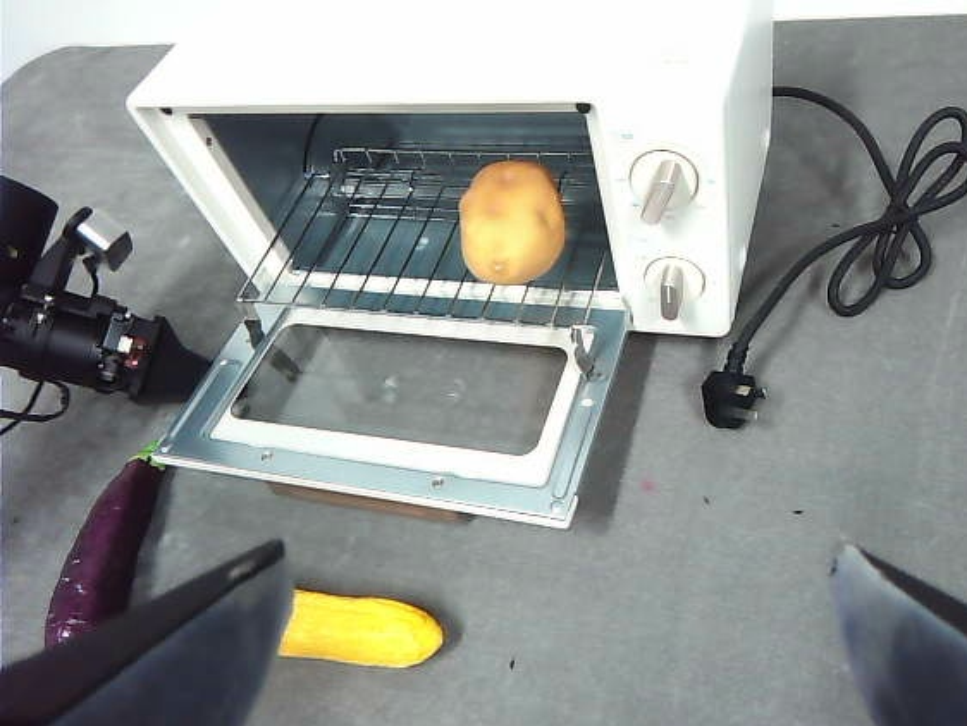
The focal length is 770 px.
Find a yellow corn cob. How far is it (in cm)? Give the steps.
Position in the image: (357, 628)
Edges: (359, 665), (367, 597)
Span in the image = √((367 - 359)² + (665 - 597)²) = 68 px
Real span ≈ 3.6 cm
Distance from the camera = focal length × real span / span in the image = 770 × 3.6 / 68 = 40.8 cm
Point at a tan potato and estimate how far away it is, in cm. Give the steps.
Position in the image: (511, 222)
Edges: (513, 159), (513, 284)
Span in the image = 284 - 159 = 125 px
Real span ≈ 7.5 cm
Distance from the camera = focal length × real span / span in the image = 770 × 7.5 / 125 = 46.2 cm
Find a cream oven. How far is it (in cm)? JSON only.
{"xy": [689, 67], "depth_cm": 37.9}
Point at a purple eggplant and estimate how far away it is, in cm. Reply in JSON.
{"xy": [104, 553], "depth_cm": 48.6}
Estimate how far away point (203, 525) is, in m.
0.525
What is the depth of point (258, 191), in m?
0.525
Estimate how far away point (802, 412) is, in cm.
49.3
